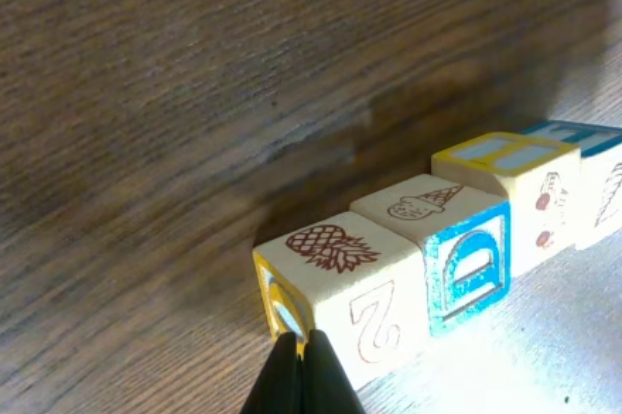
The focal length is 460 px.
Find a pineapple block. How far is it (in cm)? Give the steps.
Position in the image: (341, 269)
Endpoints: (318, 223), (378, 376)
Span in the image = √((378 - 318)² + (376 - 223)²) = 164 px
Real span ≈ 3.9 cm
Distance from the camera = focal length · real span / span in the image = 460 · 3.9 / 164 = 10.9 cm
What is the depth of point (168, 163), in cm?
10.2
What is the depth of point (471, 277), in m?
0.114
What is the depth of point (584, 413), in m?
0.242
